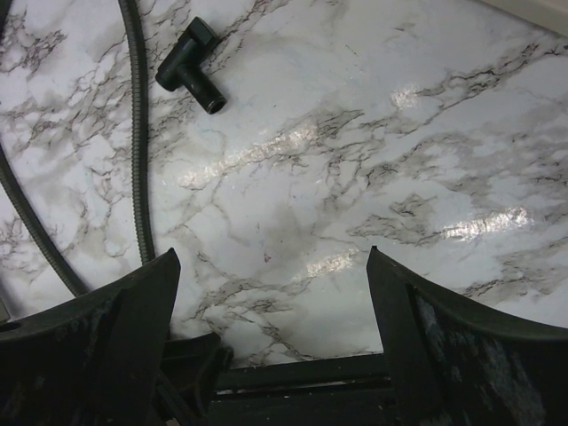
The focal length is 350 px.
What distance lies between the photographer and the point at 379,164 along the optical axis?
28.3cm

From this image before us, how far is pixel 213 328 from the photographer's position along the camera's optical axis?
0.362 m

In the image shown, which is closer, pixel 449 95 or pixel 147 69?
pixel 449 95

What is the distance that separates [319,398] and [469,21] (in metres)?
0.347

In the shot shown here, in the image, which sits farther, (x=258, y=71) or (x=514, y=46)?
(x=258, y=71)

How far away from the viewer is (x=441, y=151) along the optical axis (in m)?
0.267

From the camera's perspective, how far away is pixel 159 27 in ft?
1.040

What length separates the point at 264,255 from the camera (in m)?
0.329

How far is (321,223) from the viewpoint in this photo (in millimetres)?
307

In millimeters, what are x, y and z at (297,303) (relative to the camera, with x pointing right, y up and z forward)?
(11, -83, 328)

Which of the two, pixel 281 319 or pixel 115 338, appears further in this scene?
pixel 281 319

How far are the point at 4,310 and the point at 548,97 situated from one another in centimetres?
60.5

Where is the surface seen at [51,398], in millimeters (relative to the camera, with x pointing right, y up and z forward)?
(-47, -37, 69)

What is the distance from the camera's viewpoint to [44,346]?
67 millimetres

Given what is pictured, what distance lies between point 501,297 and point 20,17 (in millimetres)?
531

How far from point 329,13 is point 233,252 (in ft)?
0.730

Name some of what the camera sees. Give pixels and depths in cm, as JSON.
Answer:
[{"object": "small black T-shaped fitting", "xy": [189, 65], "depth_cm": 29.6}, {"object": "hose", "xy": [138, 133], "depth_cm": 33.3}]

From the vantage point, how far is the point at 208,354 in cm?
32.2
